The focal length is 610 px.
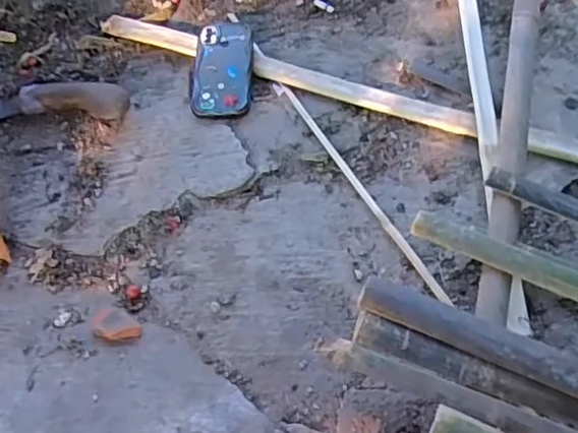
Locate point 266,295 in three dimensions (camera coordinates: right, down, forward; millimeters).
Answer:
(-26, 89, 693)

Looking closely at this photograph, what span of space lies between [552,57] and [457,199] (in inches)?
12.04

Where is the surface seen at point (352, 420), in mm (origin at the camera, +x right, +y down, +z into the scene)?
(63, 203, 610)

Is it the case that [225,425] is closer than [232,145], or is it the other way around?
[225,425]

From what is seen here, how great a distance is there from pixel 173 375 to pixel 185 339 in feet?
0.142

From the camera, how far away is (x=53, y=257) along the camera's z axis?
2.402 feet

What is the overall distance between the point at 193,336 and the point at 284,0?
0.593m

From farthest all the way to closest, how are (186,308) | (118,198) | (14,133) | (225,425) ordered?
(14,133)
(118,198)
(186,308)
(225,425)

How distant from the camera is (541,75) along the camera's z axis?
34.92 inches

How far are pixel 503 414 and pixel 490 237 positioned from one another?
0.601 ft

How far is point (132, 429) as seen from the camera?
23.55 inches

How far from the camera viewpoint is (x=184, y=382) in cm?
63.5

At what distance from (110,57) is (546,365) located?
740 mm

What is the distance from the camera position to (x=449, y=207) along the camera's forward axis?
0.769m

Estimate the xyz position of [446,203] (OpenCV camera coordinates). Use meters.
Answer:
(0.198, -0.016, 0.773)

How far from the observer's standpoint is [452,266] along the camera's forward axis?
71.4 centimetres

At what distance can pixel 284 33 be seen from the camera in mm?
963

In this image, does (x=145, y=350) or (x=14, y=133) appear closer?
(x=145, y=350)

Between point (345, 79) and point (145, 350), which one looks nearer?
point (145, 350)

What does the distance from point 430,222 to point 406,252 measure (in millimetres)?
92

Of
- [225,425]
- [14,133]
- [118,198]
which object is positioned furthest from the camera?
[14,133]

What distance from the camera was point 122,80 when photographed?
91.7cm

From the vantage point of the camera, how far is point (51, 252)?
2.414 feet
